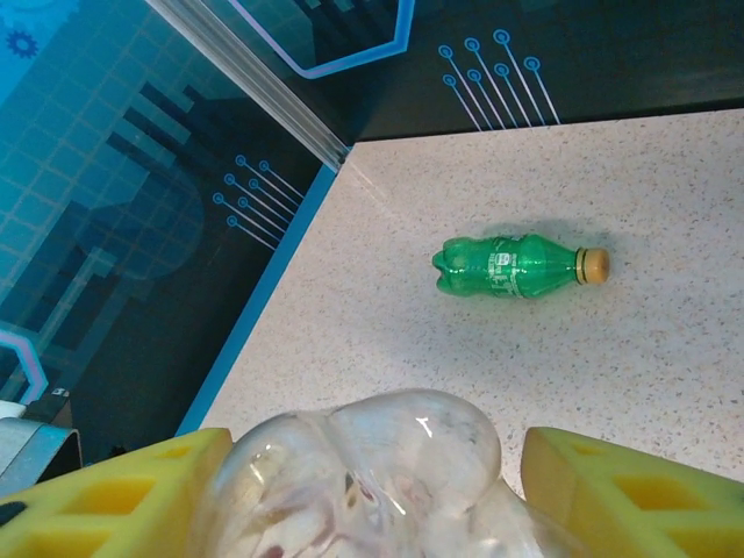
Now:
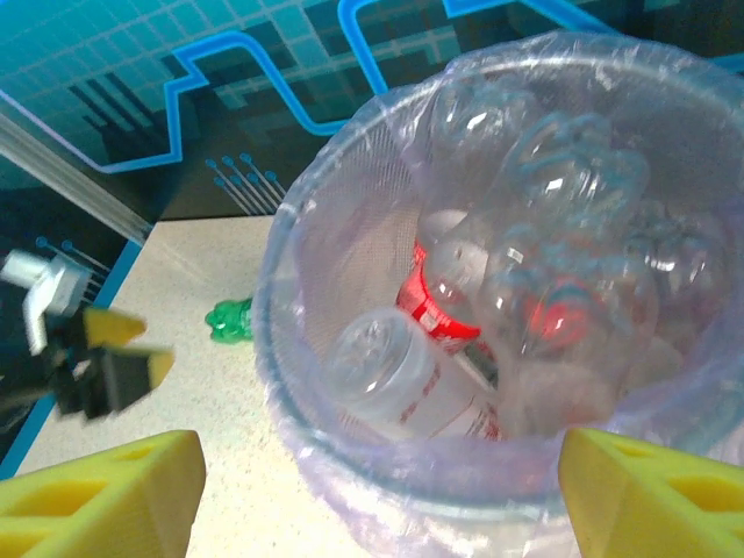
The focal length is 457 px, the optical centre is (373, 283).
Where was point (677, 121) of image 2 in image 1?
out of view
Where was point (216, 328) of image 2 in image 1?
[447, 273]
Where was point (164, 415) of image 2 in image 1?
[369, 374]
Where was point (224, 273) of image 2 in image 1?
[445, 204]
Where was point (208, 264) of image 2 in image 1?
[422, 191]
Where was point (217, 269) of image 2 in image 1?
[435, 198]
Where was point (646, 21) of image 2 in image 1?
out of view
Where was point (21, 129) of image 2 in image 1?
[227, 28]
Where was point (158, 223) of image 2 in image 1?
[357, 144]
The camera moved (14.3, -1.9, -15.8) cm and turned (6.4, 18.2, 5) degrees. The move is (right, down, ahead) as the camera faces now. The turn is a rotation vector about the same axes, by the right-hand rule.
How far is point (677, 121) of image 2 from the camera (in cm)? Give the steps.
Same point in image 1: out of view, so can't triangulate
Estimated depth ~ 23.1 cm
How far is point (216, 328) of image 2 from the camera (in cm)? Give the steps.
Same point in image 1: (447, 273)
Lens distortion: small
With the camera's turn undone = (447, 273) rotated by (-6.4, -18.2, -5) degrees = (302, 324)
Parallax in x = 302 - 216 = 86 px
Pixels from centre = 302 - 373 = -71 px
Depth = (focal length * move right - pixels from centre * move ahead) / parallax = (457 * 14.3 - (-71) * (-15.8)) / 86 = (6535.1 - 1121.8) / 86 = 5413.3 / 86 = 62.9 cm
